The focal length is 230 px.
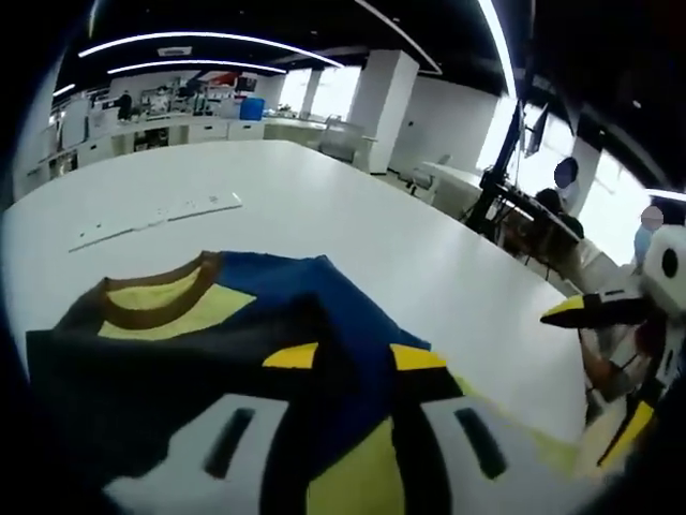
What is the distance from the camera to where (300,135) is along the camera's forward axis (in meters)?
2.539

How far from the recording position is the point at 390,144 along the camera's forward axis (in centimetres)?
406.8

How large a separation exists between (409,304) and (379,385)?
107 millimetres

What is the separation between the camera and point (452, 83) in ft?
10.834

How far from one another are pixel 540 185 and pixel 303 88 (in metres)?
5.980

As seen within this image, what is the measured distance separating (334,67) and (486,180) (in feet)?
18.639

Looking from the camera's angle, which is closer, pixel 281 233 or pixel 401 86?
pixel 281 233

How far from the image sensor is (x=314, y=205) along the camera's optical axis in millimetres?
360

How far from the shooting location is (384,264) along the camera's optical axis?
270 mm

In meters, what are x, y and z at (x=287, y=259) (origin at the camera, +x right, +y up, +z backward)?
(-0.065, -0.006, -0.223)

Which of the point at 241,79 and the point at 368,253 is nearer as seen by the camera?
the point at 368,253

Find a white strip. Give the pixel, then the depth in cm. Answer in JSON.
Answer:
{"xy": [161, 215], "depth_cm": 22.7}

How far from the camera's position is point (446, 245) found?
370 mm

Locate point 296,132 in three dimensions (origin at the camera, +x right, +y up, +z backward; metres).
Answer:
(-0.694, 1.504, -2.475)

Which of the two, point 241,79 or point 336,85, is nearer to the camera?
point 241,79

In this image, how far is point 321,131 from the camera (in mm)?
2661

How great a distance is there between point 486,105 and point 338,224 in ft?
15.550

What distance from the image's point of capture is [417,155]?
14.081 feet
